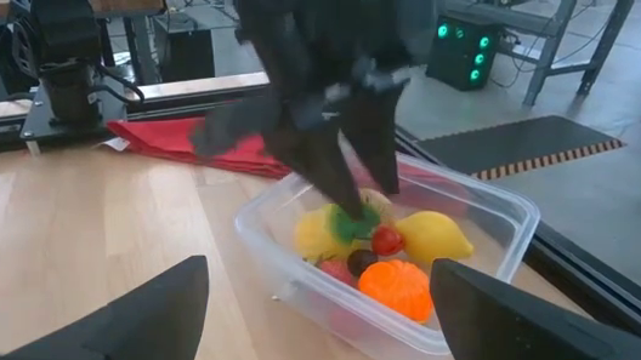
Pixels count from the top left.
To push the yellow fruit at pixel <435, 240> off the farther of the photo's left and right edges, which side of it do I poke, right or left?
right
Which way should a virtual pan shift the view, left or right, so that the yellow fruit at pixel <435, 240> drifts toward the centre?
right
